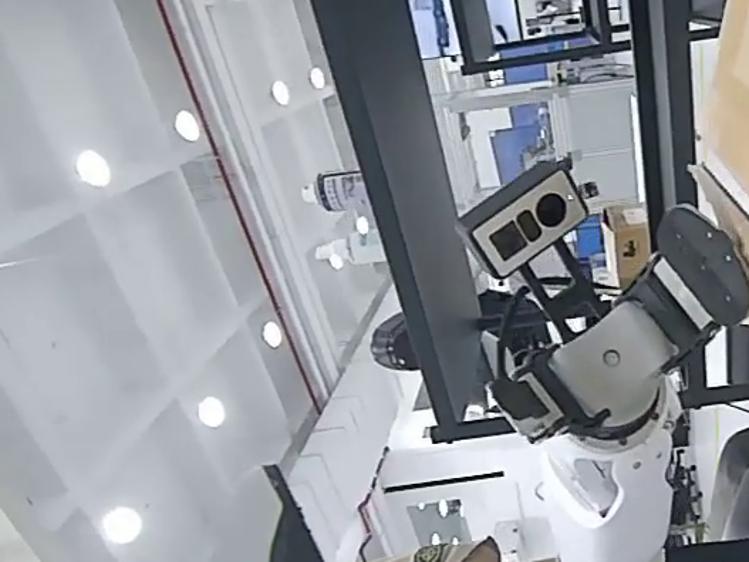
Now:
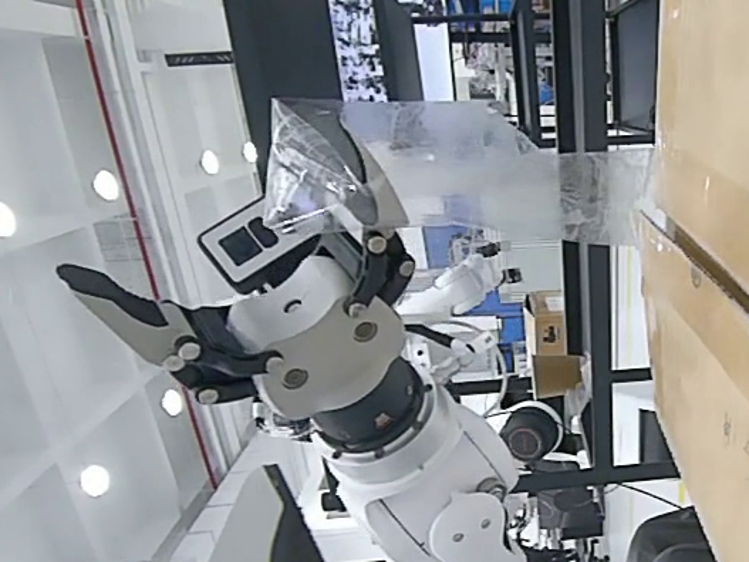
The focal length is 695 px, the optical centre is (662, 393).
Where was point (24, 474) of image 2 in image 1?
[149, 405]
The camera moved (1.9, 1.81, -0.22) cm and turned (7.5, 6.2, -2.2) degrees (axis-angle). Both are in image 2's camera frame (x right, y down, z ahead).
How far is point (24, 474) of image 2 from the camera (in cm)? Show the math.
Same point in image 1: (149, 405)
Lens distortion: too large to triangulate
Depth ≈ 378.9 cm
